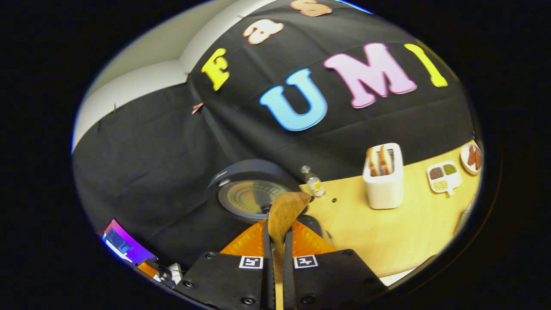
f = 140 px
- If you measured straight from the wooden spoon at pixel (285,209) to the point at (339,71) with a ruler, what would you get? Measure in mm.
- 637 mm.
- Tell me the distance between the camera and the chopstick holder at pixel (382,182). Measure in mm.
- 298 mm.
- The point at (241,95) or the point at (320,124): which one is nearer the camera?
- The point at (320,124).
